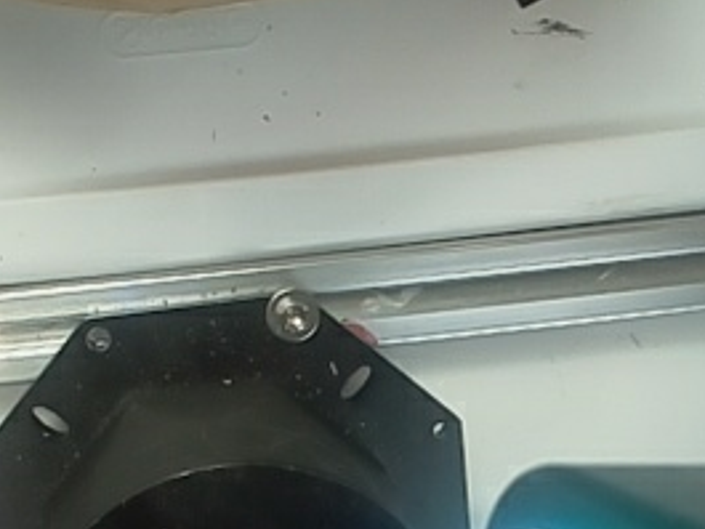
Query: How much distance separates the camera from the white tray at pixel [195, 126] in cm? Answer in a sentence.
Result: As far as I can tell, the white tray at pixel [195, 126] is 27.6 centimeters from the camera.
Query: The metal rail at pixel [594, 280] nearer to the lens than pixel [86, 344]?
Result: No
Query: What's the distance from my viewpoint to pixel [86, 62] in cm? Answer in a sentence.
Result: The depth of pixel [86, 62] is 26.5 centimeters.
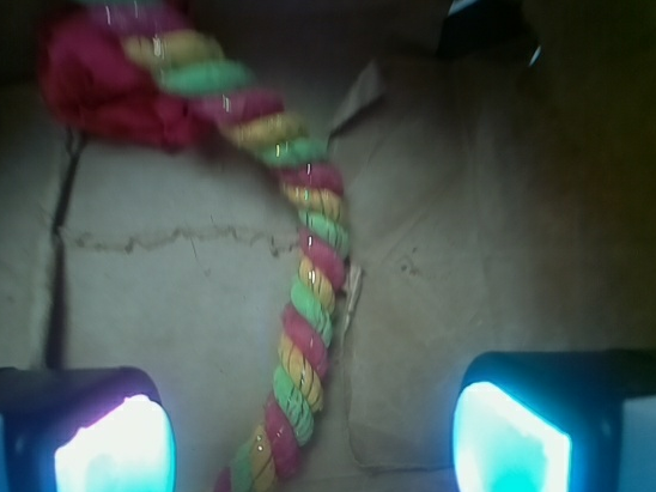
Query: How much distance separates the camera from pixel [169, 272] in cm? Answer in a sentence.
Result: As far as I can tell, pixel [169, 272] is 12.8 centimeters from the camera.
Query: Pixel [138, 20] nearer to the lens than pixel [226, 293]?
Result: Yes
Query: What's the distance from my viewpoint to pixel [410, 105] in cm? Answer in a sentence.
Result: The depth of pixel [410, 105] is 14.0 centimeters.
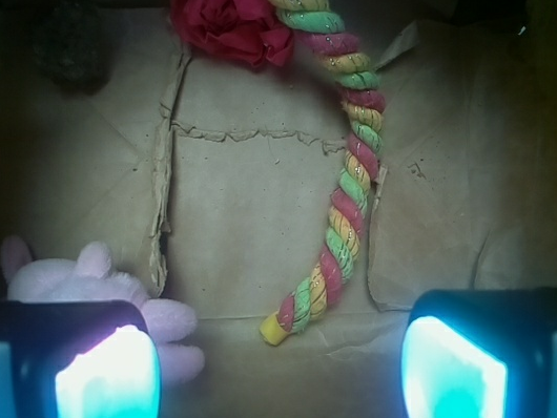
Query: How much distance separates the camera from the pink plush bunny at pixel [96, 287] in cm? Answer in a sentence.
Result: As far as I can tell, the pink plush bunny at pixel [96, 287] is 12.5 centimeters from the camera.
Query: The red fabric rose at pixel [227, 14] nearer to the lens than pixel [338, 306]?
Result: Yes
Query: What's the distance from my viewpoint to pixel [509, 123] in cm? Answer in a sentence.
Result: The depth of pixel [509, 123] is 15.7 centimeters.
